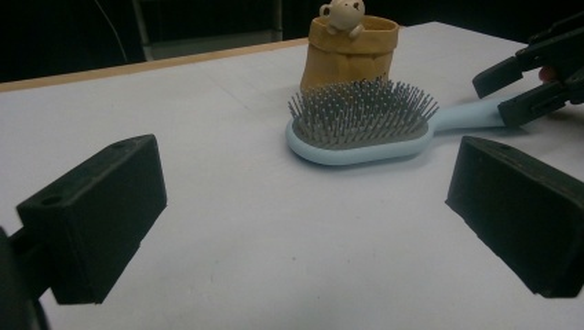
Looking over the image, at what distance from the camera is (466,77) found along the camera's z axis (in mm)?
377

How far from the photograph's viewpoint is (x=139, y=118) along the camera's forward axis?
272mm

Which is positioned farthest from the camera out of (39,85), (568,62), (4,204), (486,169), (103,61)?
(103,61)

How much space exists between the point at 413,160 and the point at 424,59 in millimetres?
266

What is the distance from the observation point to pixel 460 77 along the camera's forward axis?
0.38 metres

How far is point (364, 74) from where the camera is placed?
0.838 feet

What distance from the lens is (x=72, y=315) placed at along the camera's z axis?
0.426 ft

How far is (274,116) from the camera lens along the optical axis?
284mm

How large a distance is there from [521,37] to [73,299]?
1446 mm

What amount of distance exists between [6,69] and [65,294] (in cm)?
181.9

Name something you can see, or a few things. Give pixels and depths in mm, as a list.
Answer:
- holder (351, 52): 242 mm

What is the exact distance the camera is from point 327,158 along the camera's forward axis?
0.21m

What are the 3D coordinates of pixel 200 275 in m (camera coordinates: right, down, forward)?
(-0.046, 0.055, 0.148)

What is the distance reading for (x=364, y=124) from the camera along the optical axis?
0.711 ft

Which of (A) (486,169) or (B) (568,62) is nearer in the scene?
(A) (486,169)

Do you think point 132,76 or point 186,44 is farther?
point 186,44

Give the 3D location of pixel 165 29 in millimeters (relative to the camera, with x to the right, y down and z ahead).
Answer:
(-642, -690, 1506)

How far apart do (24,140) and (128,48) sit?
1440mm
